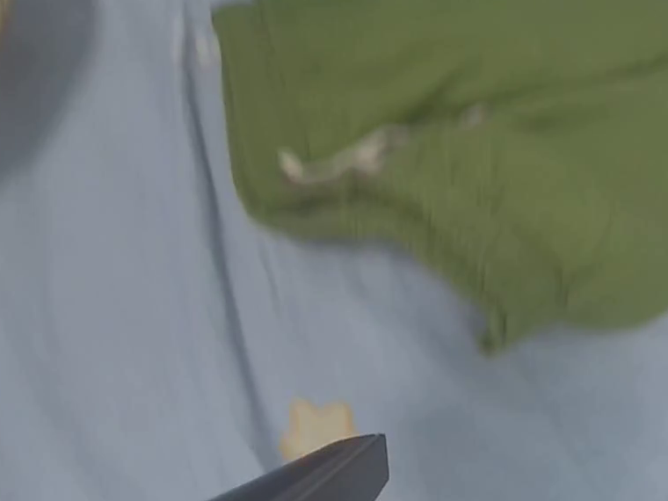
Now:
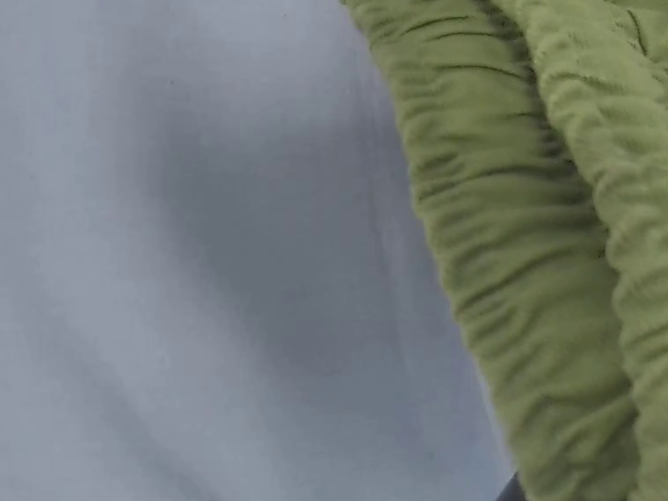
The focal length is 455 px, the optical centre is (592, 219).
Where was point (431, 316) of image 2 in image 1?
out of view
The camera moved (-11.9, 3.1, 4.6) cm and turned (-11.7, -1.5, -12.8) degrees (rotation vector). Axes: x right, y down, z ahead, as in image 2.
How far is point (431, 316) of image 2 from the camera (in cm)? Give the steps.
Same point in image 1: out of view, so can't triangulate
Estimated depth ≈ 10.7 cm
